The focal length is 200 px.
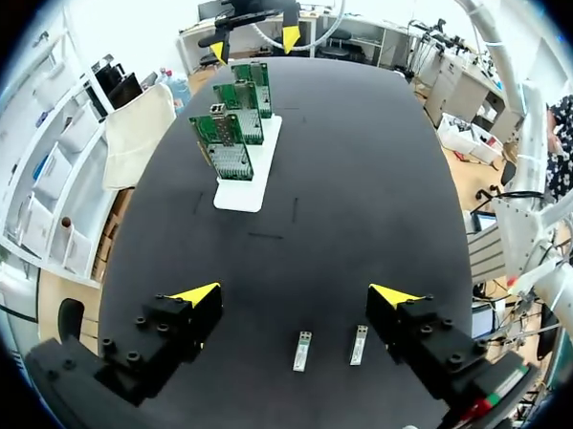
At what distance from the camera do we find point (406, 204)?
11.97 inches

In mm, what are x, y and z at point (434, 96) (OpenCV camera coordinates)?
(1498, -1205, 1366)

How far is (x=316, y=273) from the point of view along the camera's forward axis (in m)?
0.265

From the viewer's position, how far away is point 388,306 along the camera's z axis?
78 millimetres

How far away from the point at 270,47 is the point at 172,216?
313.3 centimetres

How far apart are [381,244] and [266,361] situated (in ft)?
0.772

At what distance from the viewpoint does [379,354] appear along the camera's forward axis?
0.670ft

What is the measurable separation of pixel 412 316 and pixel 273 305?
0.216 meters

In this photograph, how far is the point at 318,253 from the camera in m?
0.277

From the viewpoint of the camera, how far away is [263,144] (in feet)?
1.212

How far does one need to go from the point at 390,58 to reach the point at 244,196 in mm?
3043

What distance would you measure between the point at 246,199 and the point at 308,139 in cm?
17.2

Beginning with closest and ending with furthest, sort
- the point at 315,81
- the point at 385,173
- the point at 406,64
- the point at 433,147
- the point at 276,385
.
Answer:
the point at 276,385, the point at 385,173, the point at 433,147, the point at 315,81, the point at 406,64

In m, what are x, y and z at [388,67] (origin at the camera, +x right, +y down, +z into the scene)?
(1.411, -2.071, 1.982)

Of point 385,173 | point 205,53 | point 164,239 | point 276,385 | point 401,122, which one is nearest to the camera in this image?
point 276,385

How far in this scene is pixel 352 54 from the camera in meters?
1.783

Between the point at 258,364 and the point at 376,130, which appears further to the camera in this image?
the point at 376,130

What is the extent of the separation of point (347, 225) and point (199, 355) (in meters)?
0.296

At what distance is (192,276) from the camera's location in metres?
0.267

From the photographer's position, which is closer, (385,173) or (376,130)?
(385,173)

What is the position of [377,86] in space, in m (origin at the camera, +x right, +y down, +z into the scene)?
(0.273, -0.392, 0.477)

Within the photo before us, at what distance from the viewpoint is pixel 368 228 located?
290 millimetres

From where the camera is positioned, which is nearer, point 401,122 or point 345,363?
point 345,363
